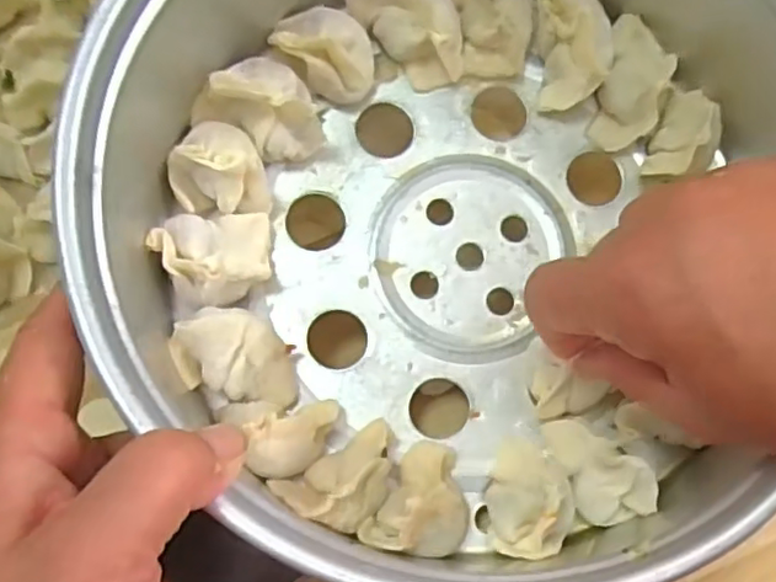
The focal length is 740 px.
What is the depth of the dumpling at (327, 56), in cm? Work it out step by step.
Edges: (292, 15), (367, 97)
True span ≈ 4.6 cm
Span in the image = √((367 − 292)² + (97 − 15)²) = 111 px
Distance from the camera = focal length × true span / span in the image = 740 × 4.6 / 111 = 30.7 cm
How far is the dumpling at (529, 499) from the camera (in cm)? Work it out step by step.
Edges: (528, 438), (528, 560)
True span ≈ 4.6 cm
Span in the image = 560 − 438 = 122 px
Distance from the camera = focal length × true span / span in the image = 740 × 4.6 / 122 = 27.9 cm
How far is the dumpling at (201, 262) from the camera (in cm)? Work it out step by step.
Edges: (147, 247), (271, 247)
True span ≈ 4.8 cm
Span in the image = 271 − 147 = 124 px
Distance from the camera = focal length × true span / span in the image = 740 × 4.8 / 124 = 28.6 cm
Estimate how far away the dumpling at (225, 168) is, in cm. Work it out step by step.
Edges: (166, 168), (264, 168)
True span ≈ 3.8 cm
Span in the image = 264 − 166 = 98 px
Distance from the camera = focal length × true span / span in the image = 740 × 3.8 / 98 = 28.7 cm
